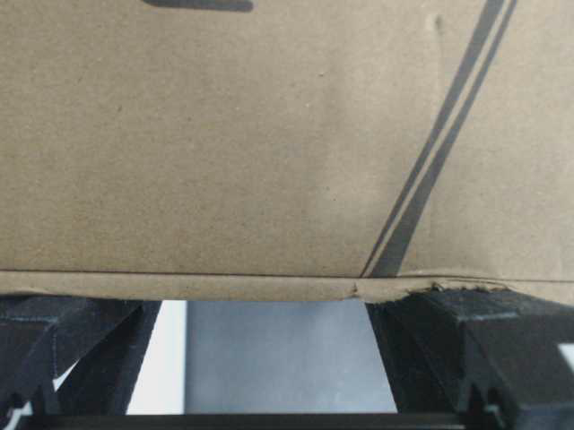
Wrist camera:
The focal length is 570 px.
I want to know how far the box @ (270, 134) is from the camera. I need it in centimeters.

10.9 cm

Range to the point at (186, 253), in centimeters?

11.1 cm

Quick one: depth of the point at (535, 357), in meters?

0.081 m

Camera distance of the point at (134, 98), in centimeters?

10.7 cm

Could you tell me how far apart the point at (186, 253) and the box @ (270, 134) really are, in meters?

0.028 m

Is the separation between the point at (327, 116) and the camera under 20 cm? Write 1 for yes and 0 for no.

1

